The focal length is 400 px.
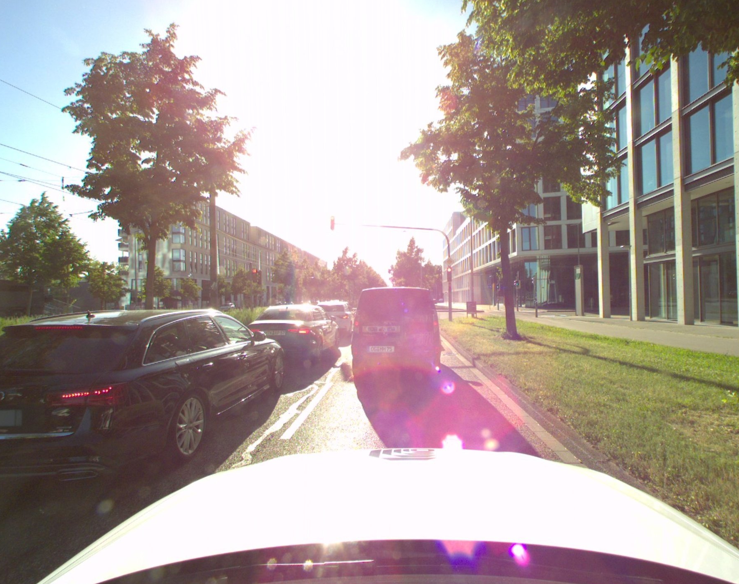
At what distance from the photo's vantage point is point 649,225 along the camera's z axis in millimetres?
25131

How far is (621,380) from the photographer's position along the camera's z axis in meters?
6.40

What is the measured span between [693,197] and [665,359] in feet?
51.9

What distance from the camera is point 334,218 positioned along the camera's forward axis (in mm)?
23644

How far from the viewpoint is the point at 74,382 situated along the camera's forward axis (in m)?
3.29

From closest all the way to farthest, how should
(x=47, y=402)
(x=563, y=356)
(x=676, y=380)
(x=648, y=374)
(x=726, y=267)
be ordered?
1. (x=47, y=402)
2. (x=676, y=380)
3. (x=648, y=374)
4. (x=563, y=356)
5. (x=726, y=267)

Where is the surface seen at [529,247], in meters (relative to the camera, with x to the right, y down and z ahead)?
(19.88, -5.33, 47.99)

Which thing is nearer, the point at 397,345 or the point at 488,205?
the point at 397,345

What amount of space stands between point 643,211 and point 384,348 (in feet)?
77.1

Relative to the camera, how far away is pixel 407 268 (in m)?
69.2

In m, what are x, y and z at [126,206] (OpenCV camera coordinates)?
(-7.10, -2.47, 12.44)

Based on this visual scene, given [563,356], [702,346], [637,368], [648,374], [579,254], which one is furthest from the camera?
[579,254]

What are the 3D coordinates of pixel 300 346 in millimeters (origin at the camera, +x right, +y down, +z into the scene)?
(-1498, 1223, 9150)

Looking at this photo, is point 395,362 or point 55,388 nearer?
point 55,388

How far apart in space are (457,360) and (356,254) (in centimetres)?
6058

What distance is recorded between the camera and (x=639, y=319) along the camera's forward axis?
23.3 m

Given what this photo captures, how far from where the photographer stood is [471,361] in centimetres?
950

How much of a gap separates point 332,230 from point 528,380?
60.7 feet

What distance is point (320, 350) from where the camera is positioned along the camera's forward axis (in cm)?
1000

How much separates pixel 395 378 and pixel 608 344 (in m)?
7.86

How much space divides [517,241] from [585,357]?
4208 centimetres

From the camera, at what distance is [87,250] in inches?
991

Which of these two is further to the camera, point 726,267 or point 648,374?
point 726,267
